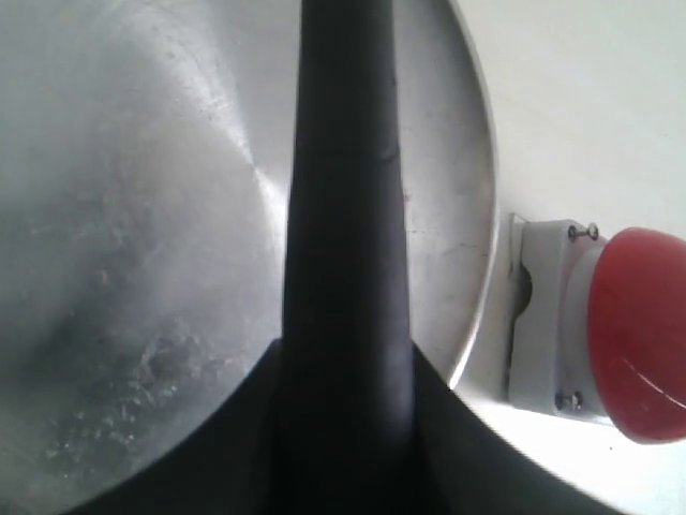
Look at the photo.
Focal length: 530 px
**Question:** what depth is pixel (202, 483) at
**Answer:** 2.5 inches.

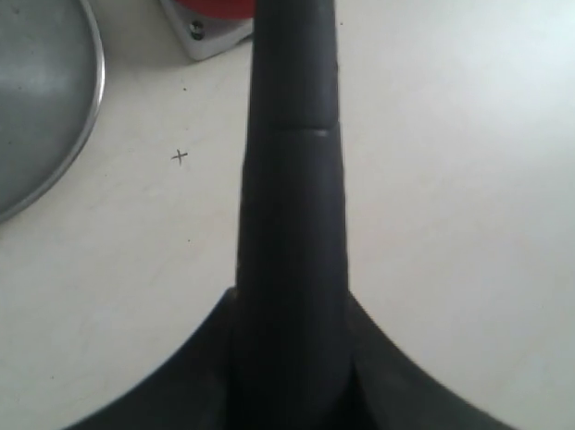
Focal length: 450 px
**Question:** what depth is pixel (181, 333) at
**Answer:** 10.6 inches.

